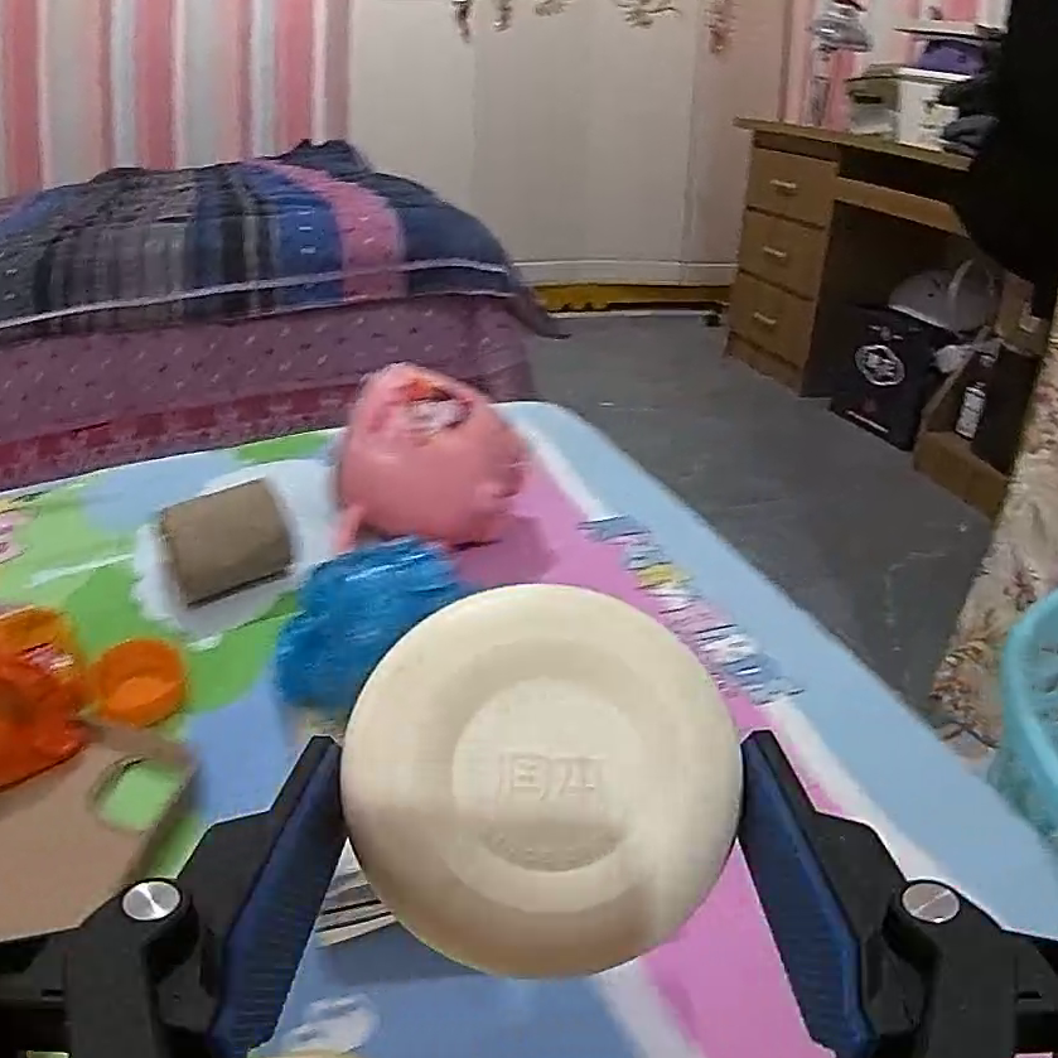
| width of the round cream lid at pixel (540, 759) | 5.7cm |
